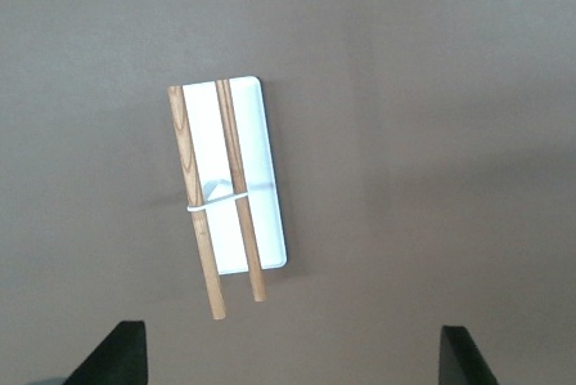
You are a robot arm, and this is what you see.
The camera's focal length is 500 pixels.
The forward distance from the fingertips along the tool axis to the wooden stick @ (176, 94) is 32 cm.
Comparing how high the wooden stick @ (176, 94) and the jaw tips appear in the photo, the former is higher.
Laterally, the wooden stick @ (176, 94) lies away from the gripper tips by 13 cm left.
